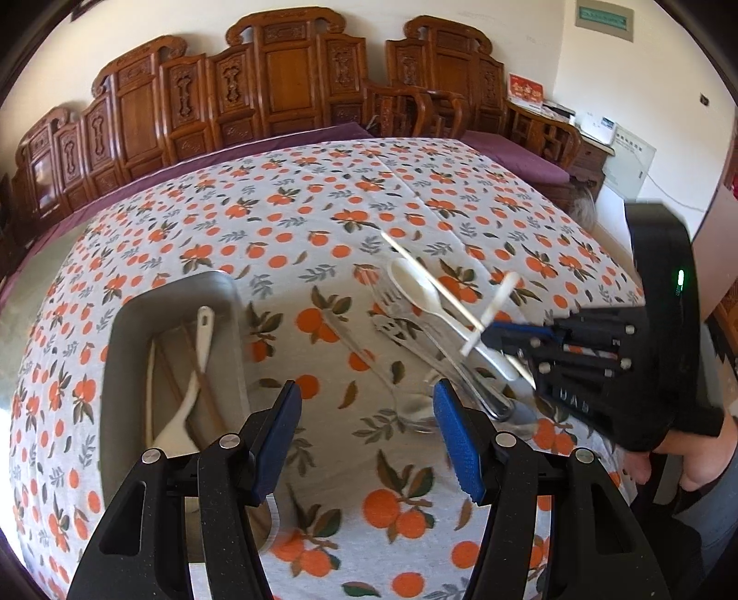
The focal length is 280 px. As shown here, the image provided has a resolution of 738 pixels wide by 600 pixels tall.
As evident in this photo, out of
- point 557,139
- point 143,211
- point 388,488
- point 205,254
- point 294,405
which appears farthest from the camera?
point 557,139

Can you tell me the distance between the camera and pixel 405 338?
0.235 m

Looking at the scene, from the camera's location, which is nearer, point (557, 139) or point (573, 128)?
point (573, 128)

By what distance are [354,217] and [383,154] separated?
27.1cm

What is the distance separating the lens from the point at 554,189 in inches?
36.19

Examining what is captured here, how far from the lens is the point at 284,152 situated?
1.767ft

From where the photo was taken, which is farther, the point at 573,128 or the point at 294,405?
the point at 573,128

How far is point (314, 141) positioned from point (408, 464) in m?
1.065

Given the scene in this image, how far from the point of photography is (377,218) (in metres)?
0.355

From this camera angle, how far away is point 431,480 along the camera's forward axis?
6.46 inches

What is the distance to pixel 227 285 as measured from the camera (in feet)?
0.699

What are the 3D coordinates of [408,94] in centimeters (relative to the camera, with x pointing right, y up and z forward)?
(12.2, 67.1, 67.3)

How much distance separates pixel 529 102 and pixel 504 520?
1.930 meters

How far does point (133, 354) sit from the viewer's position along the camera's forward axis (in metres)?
0.185

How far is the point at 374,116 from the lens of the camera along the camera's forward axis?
959mm

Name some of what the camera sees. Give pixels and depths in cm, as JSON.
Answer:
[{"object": "white spoon", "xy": [203, 342], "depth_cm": 21.4}, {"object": "chopstick", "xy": [443, 290], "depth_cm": 25.7}, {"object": "grey tray", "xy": [175, 296], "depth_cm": 20.7}, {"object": "white cloth", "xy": [323, 208], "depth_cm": 36.9}]

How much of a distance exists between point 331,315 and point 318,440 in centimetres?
11.1

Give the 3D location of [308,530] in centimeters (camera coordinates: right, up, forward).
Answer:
(-3.8, -13.8, 14.0)
